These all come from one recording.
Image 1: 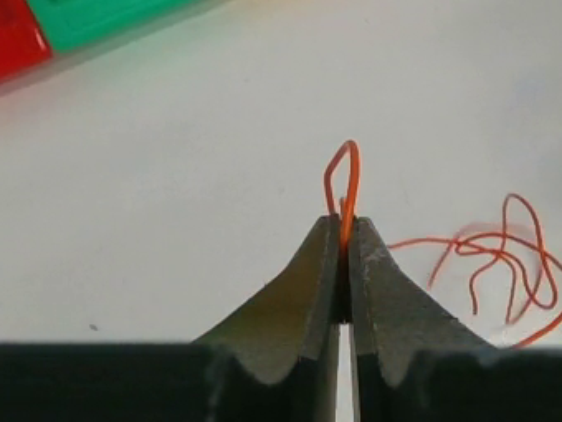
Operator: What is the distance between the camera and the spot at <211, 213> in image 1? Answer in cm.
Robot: 41.0cm.
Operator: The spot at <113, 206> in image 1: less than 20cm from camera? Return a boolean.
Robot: False
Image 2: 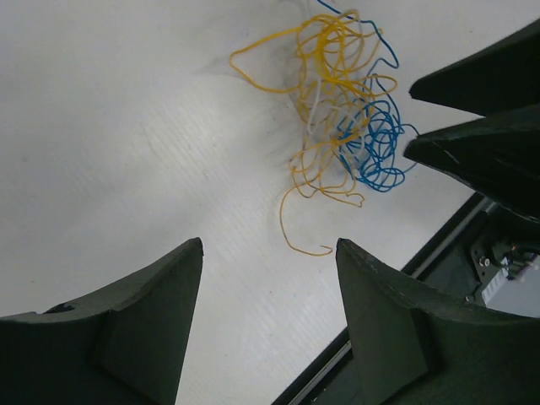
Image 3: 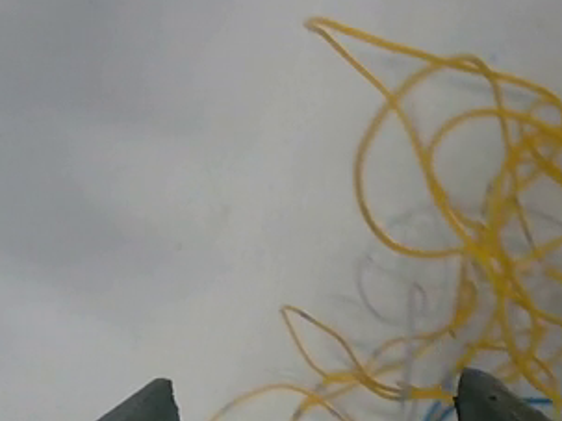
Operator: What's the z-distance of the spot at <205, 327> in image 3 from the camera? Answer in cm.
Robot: 29.5cm.
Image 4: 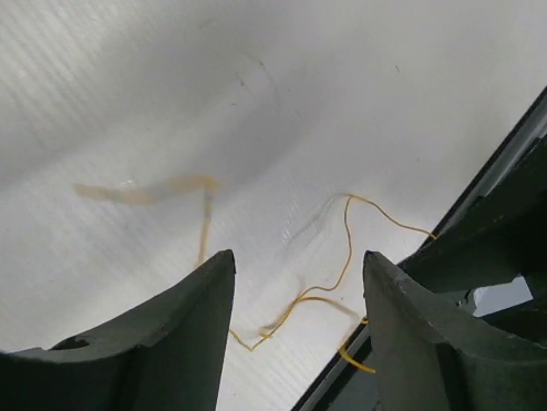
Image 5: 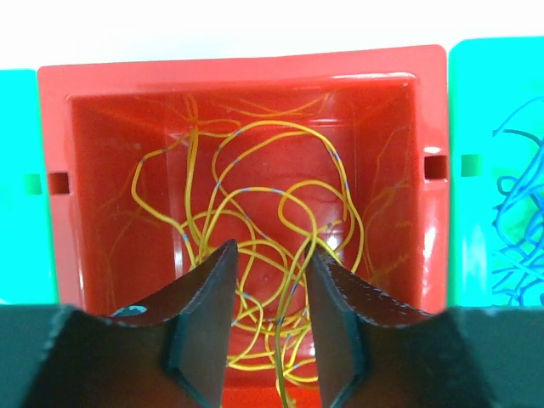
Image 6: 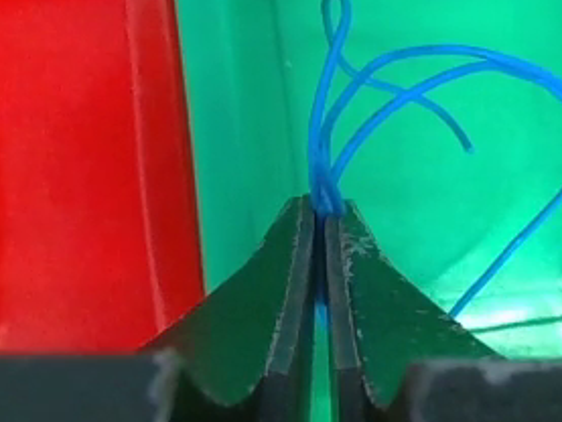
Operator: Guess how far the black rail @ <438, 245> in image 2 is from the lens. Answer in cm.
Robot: 41.8cm.
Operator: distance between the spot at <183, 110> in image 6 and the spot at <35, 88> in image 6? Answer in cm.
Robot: 9.9cm.
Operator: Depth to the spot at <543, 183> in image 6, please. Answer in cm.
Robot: 21.4cm.
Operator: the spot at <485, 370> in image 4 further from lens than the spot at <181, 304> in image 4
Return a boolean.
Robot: False
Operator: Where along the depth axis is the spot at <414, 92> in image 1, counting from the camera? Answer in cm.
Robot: 42.7cm.
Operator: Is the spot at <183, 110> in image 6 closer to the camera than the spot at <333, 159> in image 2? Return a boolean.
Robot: True
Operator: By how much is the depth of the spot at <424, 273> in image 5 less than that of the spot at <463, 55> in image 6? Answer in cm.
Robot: 11.3cm.
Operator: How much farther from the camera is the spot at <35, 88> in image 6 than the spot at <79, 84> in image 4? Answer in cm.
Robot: 3.9cm.
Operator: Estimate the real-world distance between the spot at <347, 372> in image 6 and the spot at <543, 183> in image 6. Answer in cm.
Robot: 15.5cm.
